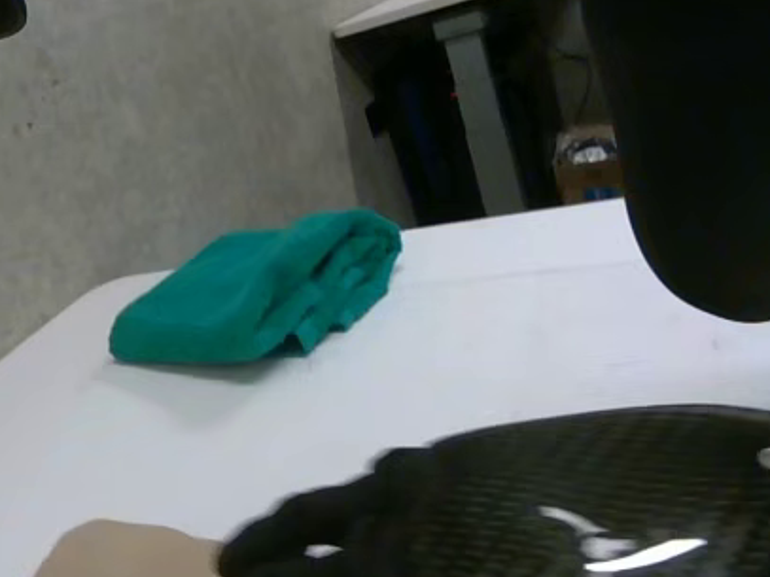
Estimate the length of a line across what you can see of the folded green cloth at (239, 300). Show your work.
Actual size ≈ 24.8 cm
Opposite edges: (112, 330), (394, 264)
Size in pixels = √((394 - 112)² + (330 - 264)²) = 290 px
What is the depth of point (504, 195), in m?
1.72
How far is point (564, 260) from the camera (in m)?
0.57
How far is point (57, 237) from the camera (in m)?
0.87
